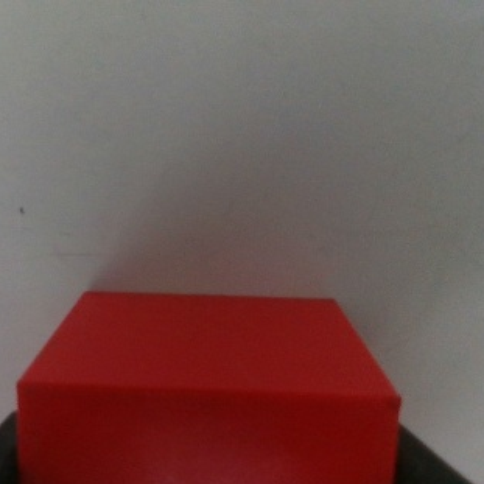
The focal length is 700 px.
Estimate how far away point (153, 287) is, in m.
0.14
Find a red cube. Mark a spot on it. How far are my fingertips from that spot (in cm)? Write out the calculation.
Where the fingertips would meet: pixel (193, 473), depth: about 11.9 cm
Red cube: pixel (210, 402), depth: about 9.2 cm
Ahead = object depth - fingertip depth = 9.2 - 11.9 = -2.7 cm
Right of the fingertips: about 0.1 cm
Down from the fingertips: about -1.7 cm
Distance = sqrt(ahead^2 + right^2 + down^2) = sqrt((-2.7)^2 + 0.1^2 + (-1.7)^2) = 3.2 cm
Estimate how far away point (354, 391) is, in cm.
9.3
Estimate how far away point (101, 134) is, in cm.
13.4
